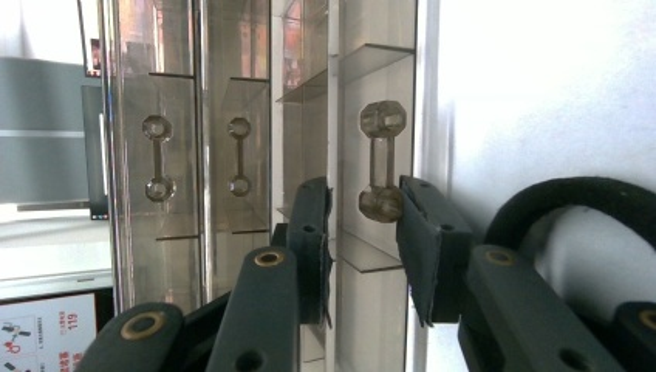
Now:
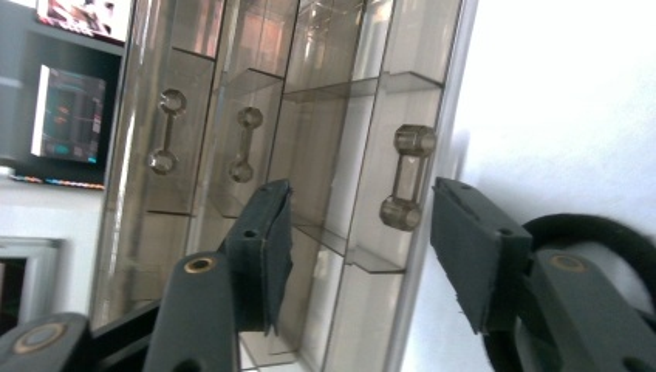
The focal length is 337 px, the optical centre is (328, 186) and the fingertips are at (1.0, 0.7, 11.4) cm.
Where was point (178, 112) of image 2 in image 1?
[164, 137]
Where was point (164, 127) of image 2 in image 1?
[152, 155]
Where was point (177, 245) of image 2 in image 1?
[189, 268]
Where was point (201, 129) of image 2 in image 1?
[192, 149]
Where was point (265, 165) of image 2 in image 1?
[266, 173]
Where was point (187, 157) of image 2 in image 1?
[182, 180]
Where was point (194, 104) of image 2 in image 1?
[181, 125]
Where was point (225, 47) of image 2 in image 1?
[200, 61]
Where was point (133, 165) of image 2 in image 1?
[132, 196]
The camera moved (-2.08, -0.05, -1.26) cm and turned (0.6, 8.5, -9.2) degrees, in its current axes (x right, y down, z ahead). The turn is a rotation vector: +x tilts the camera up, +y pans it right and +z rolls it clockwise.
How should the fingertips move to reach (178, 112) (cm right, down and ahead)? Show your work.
Match in image 1: (164, 137)
Lens distortion: small
Corrected for the turn = (164, 137) rotated by (-0.6, -8.5, 9.2) degrees = (108, 104)
Shift in x = 108 − 178 = -70 px
Pixels from centre = 108 − 328 = -220 px
Depth = (focal length × move right − pixels from centre × move ahead) / shift = (337 × (-2.08) − (-220) × (-1.26)) / (-70) = (-700.96 − 277.2) / (-70) = -978.16 / (-70) = 14.0 cm
Right of the camera = (x − centre x) × depth / focal length = (178 − 328) × 14.0 / 337 = -6.2 cm
Down from the camera = (y − centre y) × depth / focal length = (112 − 186) × 14.0 / 337 = -3.1 cm
From the fingertips = (right, down, depth) − fingertips = (-6.2, -3.1, 14.0) − (1.0, 0.7, 11.4) = (-7.2, -3.8, 2.6) cm
Between the fingers? no
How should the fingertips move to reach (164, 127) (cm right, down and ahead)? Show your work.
Match in image 1: (152, 155)
Lens distortion: small
Corrected for the turn = (152, 155) rotated by (-0.6, -8.5, 9.2) degrees = (91, 121)
Shift in x = 91 − 164 = -73 px
Pixels from centre = 91 − 328 = -237 px
Depth = (focal length × move right − pixels from centre × move ahead) / shift = (337 × (-2.08) − (-237) × (-1.26)) / (-73) = (-700.96 − 298.62) / (-73) = -999.58 / (-73) = 13.7 cm
Right of the camera = (x − centre x) × depth / focal length = (164 − 328) × 13.7 / 337 = -6.7 cm
Down from the camera = (y − centre y) × depth / focal length = (127 − 186) × 13.7 / 337 = -2.4 cm
From the fingertips = (right, down, depth) − fingertips = (-6.7, -2.4, 13.7) − (1.0, 0.7, 11.4) = (-7.7, -3.1, 2.3) cm
Between the fingers? no
